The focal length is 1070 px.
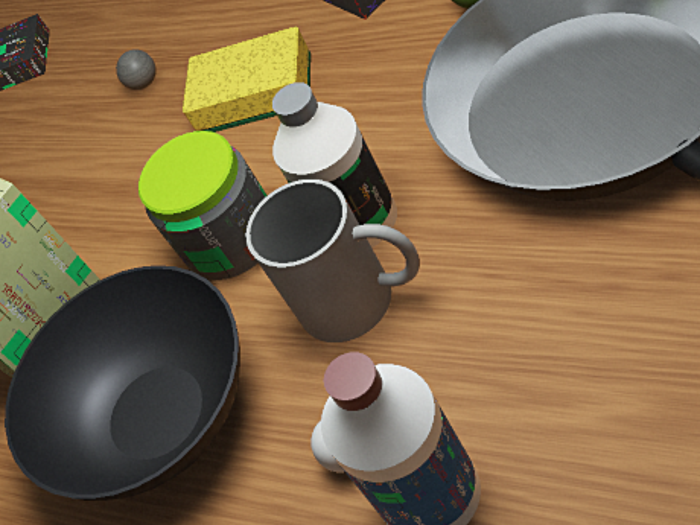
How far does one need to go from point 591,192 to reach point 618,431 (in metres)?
0.180

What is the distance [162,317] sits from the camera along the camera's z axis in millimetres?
843

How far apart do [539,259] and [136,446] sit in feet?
1.093

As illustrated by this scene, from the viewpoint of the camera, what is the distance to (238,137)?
0.972 metres

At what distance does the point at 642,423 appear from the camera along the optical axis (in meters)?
0.688

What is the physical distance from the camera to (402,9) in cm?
99.5

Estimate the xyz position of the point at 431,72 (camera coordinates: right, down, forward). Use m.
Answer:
(0.065, -0.153, 0.871)

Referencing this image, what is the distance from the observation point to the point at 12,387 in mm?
801

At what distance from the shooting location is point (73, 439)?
812 millimetres

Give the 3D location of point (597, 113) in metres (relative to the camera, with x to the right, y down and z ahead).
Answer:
(0.189, -0.114, 0.841)

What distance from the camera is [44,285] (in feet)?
2.712

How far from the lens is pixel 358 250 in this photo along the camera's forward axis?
29.61 inches

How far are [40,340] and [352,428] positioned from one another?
33.6 cm

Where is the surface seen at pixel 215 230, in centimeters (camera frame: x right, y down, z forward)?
(-10.5, -2.5, 82.2)

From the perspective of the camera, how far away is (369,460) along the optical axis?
602mm
